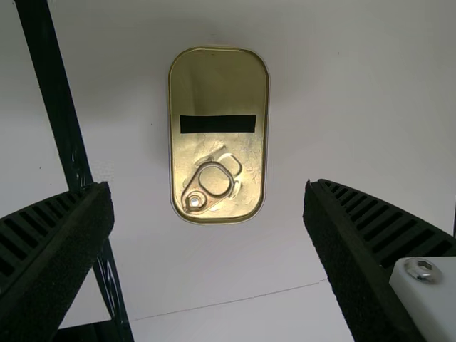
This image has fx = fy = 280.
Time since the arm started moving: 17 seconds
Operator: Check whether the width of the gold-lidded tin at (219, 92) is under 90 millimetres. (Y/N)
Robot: Y
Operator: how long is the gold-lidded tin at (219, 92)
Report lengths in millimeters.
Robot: approx. 101 millimetres
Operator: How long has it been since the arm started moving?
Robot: It has been 17 seconds since the arm started moving.
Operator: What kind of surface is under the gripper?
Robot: It is a plain, pale white or grey flat surface.
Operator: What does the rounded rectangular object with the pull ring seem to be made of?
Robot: Shiny metal
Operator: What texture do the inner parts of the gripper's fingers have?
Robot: Rows of ridges or slats
